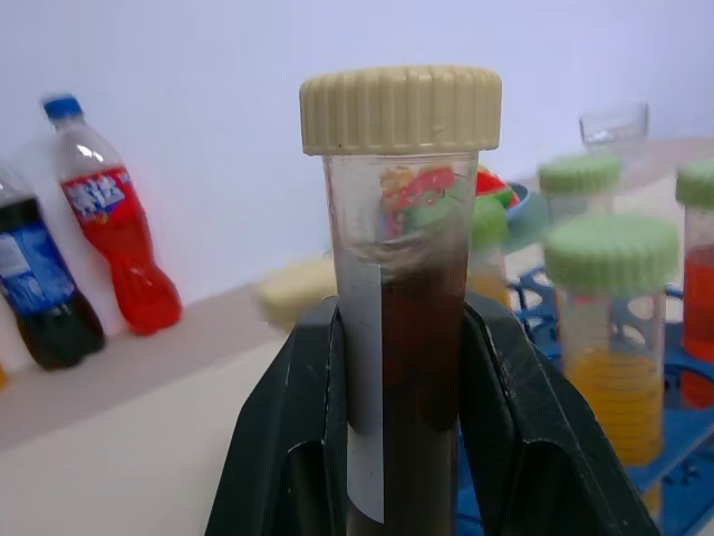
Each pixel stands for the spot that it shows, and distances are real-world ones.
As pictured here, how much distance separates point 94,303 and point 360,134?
0.538m

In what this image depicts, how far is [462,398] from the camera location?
0.265ft

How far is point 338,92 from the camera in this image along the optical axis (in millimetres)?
66

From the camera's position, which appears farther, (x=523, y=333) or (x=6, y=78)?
(x=6, y=78)

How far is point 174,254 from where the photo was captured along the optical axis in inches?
21.02

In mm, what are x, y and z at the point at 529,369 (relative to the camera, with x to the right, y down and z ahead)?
(26, 15, 66)

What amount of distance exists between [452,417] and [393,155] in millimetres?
50

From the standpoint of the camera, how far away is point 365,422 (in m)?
0.084

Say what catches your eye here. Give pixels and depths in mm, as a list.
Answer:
- dark brown tube (403, 335): 75 mm

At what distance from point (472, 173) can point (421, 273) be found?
19 millimetres

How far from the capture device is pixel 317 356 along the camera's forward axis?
0.234 feet

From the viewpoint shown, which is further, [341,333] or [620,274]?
[620,274]

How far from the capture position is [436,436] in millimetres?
83

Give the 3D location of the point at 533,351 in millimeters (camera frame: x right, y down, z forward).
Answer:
(28, 13, 70)

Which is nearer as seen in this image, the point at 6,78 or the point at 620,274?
the point at 620,274

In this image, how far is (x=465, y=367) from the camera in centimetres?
7.9

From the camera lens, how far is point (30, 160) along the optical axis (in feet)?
1.481
